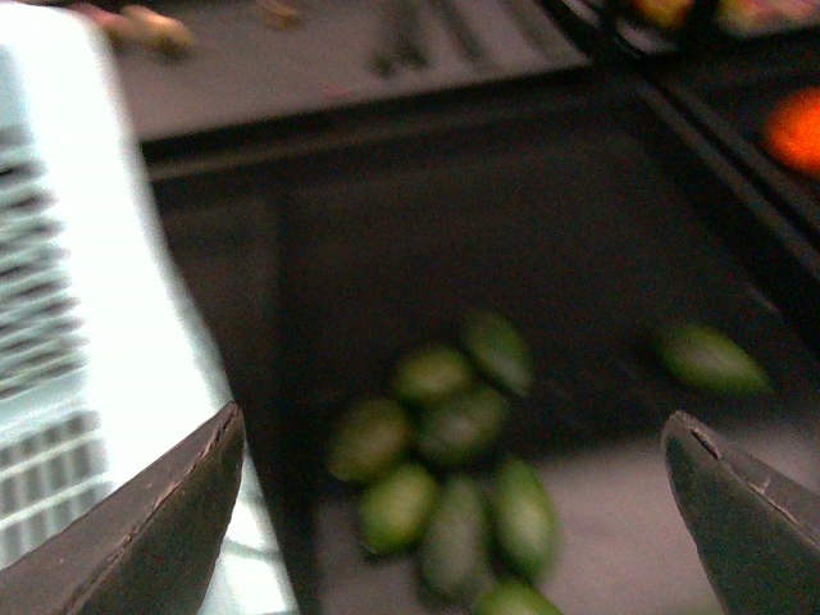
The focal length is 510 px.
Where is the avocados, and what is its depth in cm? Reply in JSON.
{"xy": [442, 437], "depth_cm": 47.8}
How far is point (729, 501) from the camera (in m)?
0.081
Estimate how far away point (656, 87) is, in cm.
80.6
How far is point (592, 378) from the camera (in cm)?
54.4
